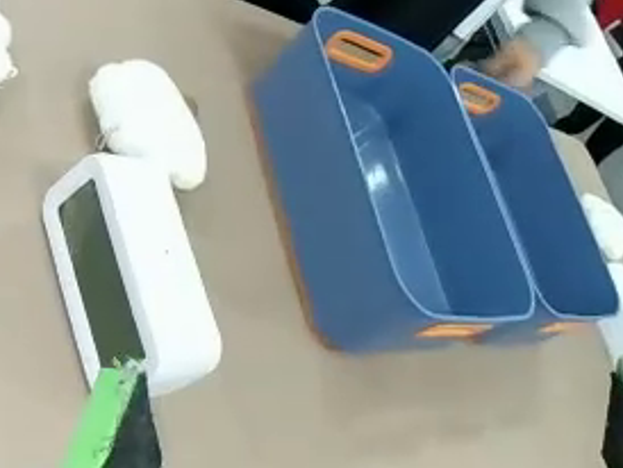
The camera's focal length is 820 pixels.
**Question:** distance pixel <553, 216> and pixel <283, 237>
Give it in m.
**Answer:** 0.395 m.

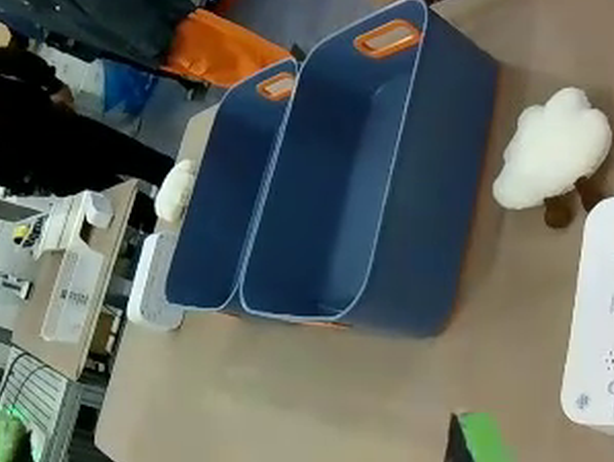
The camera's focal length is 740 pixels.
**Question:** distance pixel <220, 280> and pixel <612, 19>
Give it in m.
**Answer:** 0.542 m.

